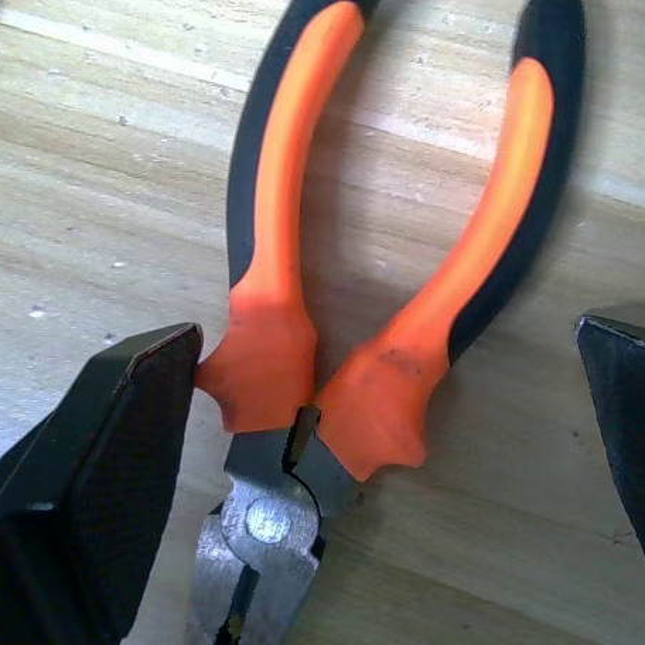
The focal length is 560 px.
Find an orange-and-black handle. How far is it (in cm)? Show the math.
Position in the image: (372, 405)
Edges: (349, 469), (584, 29)
Size in pixels = √((584 − 349)² + (469 − 29)²) = 499 px
Real size ≈ 8.7 cm
Depth = focal length × real size ÷ size in pixels = 560 × 8.7 ÷ 499 = 9.8 cm
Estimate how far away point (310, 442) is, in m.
0.09
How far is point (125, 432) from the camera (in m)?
0.07
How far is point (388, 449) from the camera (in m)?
0.09
